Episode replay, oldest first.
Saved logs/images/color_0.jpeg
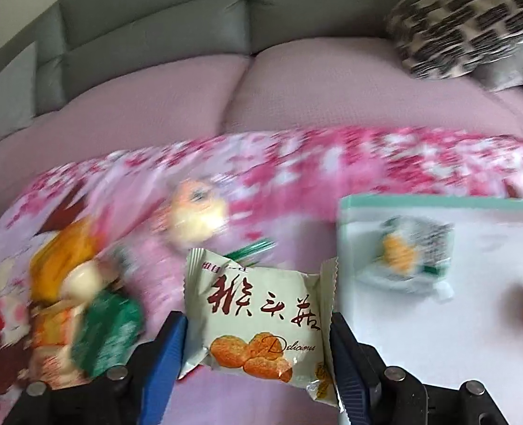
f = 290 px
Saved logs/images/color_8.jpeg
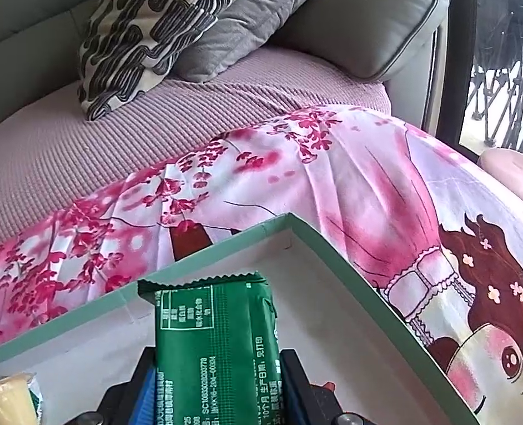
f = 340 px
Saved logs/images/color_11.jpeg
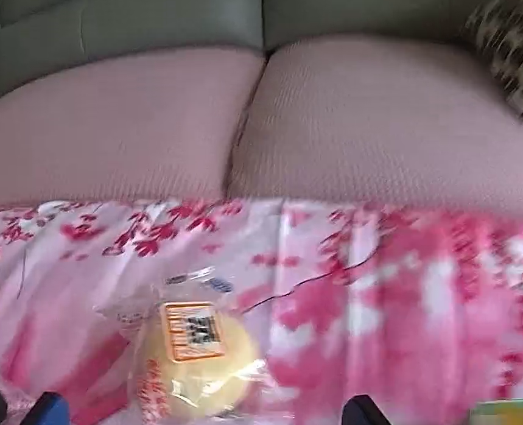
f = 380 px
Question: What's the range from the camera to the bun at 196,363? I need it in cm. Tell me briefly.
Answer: I'd estimate 14.8 cm.

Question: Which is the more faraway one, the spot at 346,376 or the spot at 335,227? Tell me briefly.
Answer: That would be the spot at 335,227.

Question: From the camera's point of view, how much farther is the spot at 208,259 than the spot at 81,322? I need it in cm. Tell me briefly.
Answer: It's 3.7 cm deeper.

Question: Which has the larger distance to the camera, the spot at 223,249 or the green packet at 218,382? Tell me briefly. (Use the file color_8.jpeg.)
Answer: My answer is the spot at 223,249.

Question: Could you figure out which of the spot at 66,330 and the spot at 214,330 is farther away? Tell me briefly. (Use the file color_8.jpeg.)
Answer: Looks like the spot at 66,330.

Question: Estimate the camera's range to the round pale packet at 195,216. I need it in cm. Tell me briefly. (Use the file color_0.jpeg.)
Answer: It's about 24.0 cm away.

